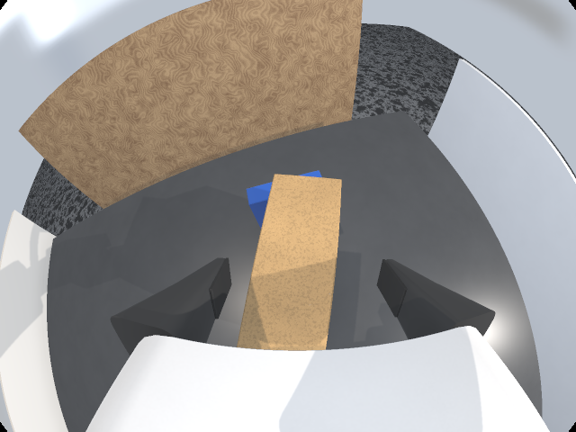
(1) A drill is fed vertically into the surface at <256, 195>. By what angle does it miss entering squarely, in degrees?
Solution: 0
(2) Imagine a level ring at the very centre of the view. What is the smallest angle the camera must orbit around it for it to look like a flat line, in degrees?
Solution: 62
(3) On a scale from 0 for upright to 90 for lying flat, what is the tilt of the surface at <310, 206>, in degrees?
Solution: 90
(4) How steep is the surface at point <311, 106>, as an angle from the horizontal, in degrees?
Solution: 90
